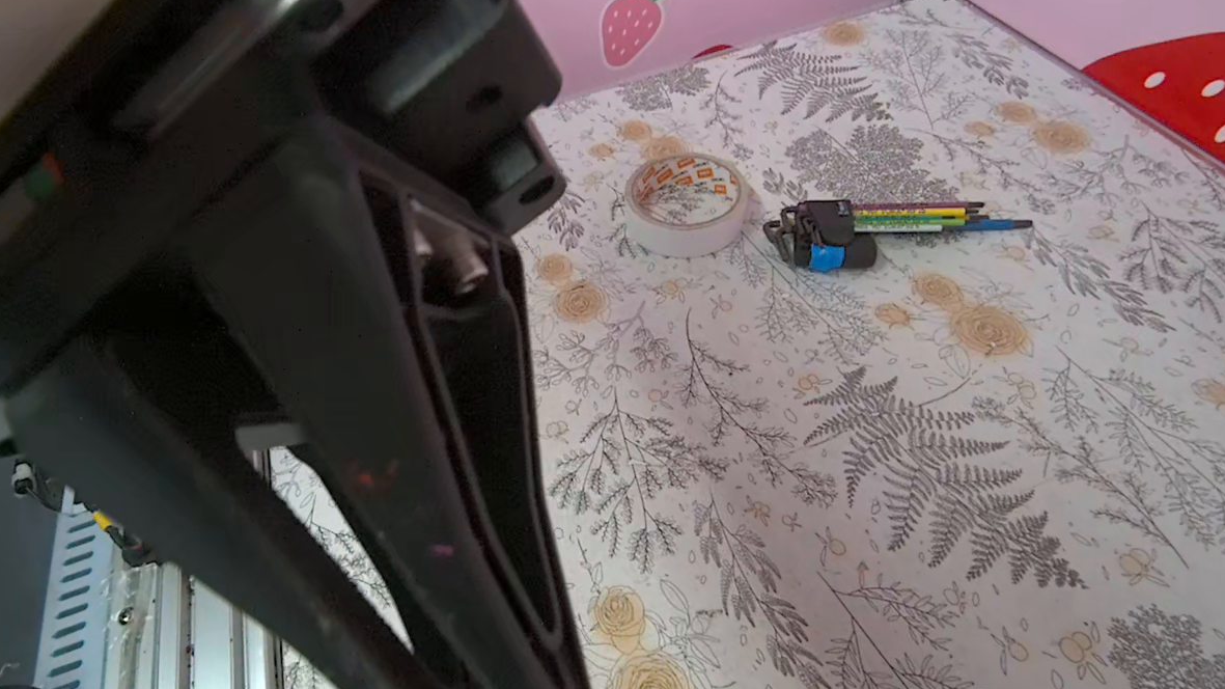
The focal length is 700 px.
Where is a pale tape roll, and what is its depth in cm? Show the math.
Position in the image: (693, 202)
Edge pixels: (629, 205), (757, 205)
Span in the image = 757 - 629 = 128 px
Physical span ≈ 9.4 cm
Distance from the camera = focal length × physical span / span in the image = 700 × 9.4 / 128 = 51.4 cm
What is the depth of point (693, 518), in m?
0.395
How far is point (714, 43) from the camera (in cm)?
73.5
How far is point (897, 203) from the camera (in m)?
0.497
